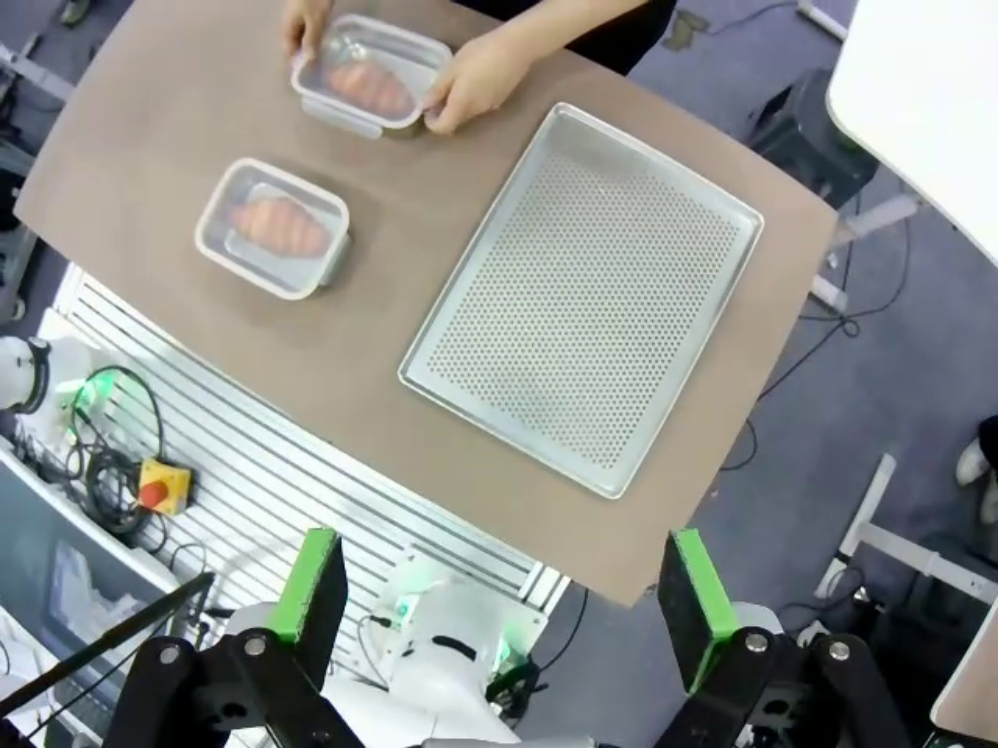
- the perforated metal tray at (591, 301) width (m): 0.308
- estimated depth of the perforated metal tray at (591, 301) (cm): 66.6
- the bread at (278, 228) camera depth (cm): 63.7
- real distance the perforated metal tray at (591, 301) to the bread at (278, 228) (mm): 392
